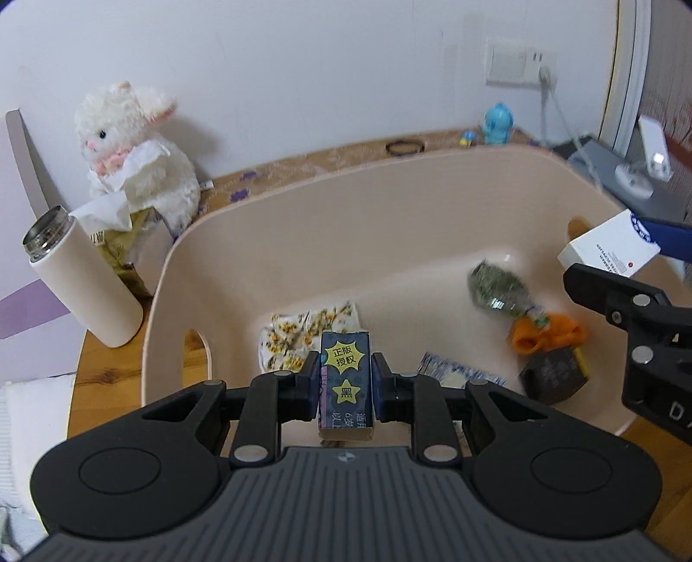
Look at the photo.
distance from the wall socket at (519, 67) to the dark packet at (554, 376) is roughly 54 cm
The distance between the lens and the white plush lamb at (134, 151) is 31 cm.
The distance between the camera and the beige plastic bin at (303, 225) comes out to 22 cm.
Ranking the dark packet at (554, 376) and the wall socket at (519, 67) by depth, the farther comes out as the wall socket.
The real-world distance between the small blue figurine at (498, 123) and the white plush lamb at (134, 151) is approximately 52 cm.
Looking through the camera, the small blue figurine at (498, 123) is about 43 cm away.
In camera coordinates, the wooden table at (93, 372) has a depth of 26 cm.
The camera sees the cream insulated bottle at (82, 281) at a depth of 22 cm.
